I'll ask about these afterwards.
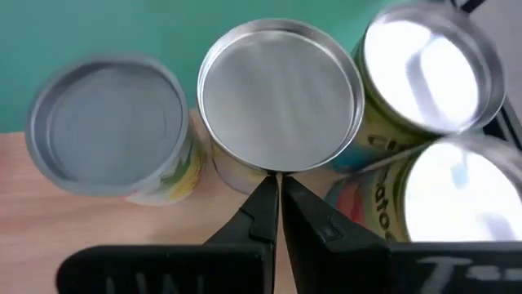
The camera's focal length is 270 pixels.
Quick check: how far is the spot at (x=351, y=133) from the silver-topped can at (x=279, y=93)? Roughly 3.3 centimeters
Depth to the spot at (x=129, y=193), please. Roughly 10.3 centimeters
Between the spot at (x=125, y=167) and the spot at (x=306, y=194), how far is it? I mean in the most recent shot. Roughly 7.3 centimeters
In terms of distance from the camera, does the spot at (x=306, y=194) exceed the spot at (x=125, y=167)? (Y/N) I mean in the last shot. N
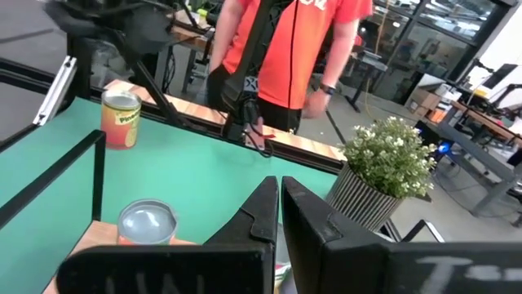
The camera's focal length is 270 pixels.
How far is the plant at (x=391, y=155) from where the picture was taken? Roughly 46.6 centimeters
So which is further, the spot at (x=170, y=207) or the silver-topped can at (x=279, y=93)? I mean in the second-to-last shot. The spot at (x=170, y=207)
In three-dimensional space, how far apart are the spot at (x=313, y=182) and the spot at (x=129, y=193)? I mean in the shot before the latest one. Roughly 12.9 centimeters
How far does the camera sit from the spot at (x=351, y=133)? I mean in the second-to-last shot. Roughly 10.4 centimeters
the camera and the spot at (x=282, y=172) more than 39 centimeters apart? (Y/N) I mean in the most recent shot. Y
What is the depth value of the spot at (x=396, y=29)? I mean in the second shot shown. Roughly 436.6 centimeters
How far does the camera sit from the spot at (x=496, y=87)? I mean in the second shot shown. Roughly 338.3 centimeters
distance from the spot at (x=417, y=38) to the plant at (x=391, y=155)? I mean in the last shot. Roughly 495.2 centimeters
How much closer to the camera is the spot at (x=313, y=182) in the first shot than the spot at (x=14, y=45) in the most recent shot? 212.4 centimeters
